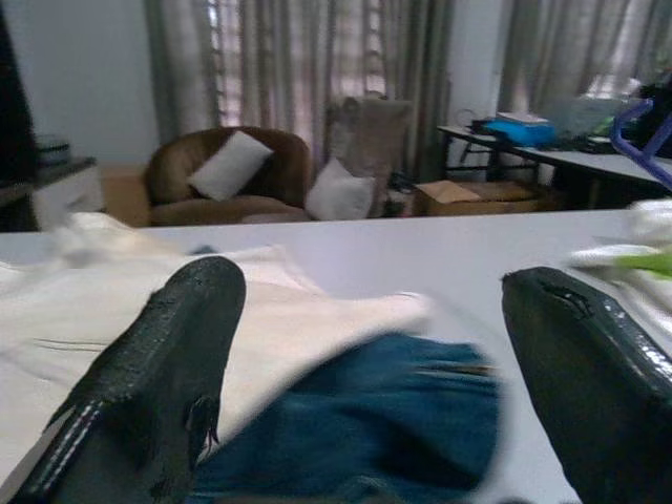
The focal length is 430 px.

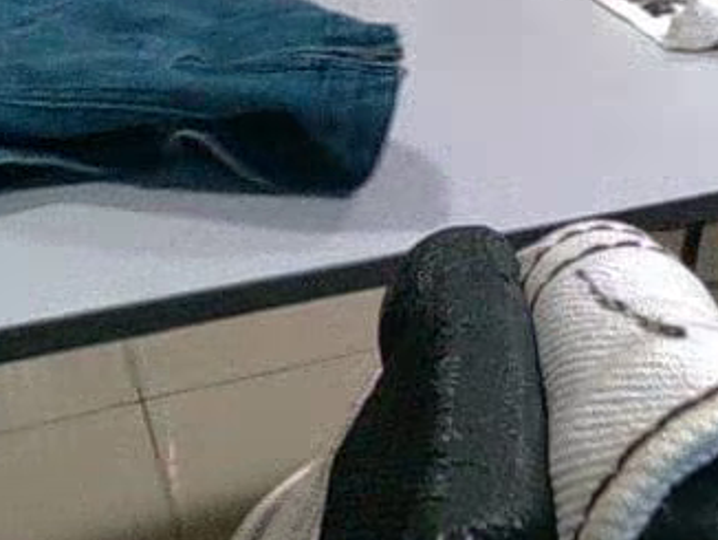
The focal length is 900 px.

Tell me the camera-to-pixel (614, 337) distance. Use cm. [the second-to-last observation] 6.8
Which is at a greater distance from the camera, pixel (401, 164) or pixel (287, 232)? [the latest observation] pixel (401, 164)
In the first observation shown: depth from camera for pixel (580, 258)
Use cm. 54.8
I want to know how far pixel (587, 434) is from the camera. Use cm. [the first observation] 7.3
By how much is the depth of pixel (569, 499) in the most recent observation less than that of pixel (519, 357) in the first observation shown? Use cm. 3.5
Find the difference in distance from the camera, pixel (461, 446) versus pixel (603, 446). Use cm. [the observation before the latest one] 12.5
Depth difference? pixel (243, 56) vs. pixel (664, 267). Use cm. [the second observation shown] 33.1
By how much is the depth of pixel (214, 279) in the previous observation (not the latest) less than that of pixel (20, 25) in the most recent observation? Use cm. 41.2
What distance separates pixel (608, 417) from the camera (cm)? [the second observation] 6.4
